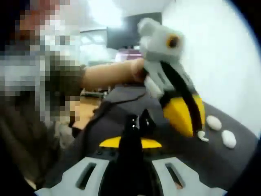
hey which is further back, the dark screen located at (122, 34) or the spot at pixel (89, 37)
spot at pixel (89, 37)
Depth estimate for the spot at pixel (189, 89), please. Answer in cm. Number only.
10.5
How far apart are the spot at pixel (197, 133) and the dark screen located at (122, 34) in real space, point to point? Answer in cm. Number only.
96.3
